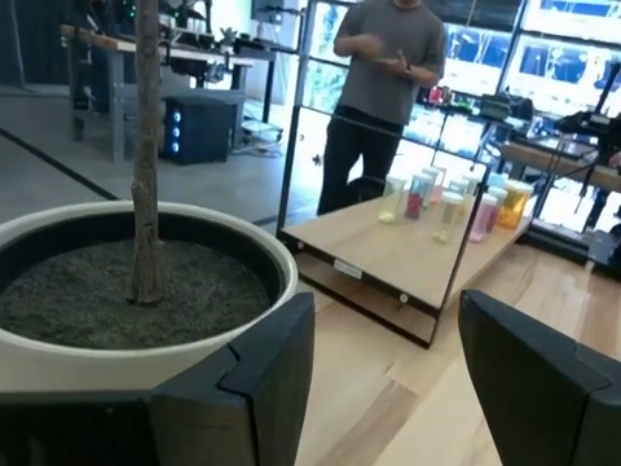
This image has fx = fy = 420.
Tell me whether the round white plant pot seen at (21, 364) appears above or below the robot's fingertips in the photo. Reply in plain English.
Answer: The round white plant pot seen at (21, 364) appears below the robot's fingertips in the photo.
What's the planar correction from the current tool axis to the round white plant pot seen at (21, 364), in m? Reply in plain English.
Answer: To line the gripper up with the round white plant pot seen at (21, 364) in its own frame, it should move 0.111 m left and 0.025 m down.
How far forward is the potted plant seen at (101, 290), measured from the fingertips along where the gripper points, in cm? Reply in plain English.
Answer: Ignoring sideways offset, the potted plant seen at (101, 290) is ahead of the fingertips along the gripper's pointing direction by 6.7 cm.
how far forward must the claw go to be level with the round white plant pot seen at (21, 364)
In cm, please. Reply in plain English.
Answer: Measured along the approach axis, the fingertips are short of the round white plant pot seen at (21, 364) by 1.0 cm.
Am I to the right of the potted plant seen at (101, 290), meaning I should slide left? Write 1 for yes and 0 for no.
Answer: 1
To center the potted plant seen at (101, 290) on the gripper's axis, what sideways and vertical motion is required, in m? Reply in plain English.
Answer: In the gripper frame, pointing the fingers straight at the potted plant seen at (101, 290) calls for a shift of 0.119 m left and 0.029 m down.
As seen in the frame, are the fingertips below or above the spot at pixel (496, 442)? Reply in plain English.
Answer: In the frame, the fingertips are above the spot at pixel (496, 442).
